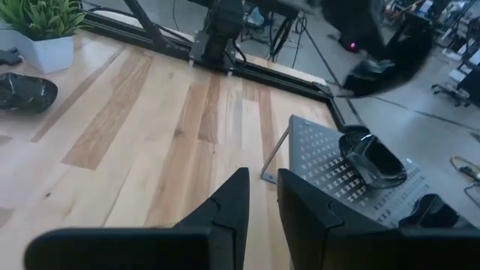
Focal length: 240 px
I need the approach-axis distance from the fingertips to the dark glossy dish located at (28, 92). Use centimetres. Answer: Something like 28.2 centimetres.
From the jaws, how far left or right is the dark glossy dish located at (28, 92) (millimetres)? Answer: That's 344 millimetres left.
